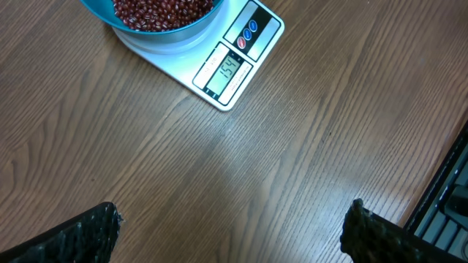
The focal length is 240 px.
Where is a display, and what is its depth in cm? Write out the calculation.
Position in the image: (223, 75)
Opposite edges: (213, 91), (234, 59)
Span in the image = √((234 − 213)² + (91 − 59)²) = 38 px
Physical span ≈ 5.1 cm
Distance from the camera = focal length × physical span ÷ span in the image = 240 × 5.1 ÷ 38 = 32.2 cm
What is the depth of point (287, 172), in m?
0.331
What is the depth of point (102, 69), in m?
0.317
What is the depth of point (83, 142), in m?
0.309
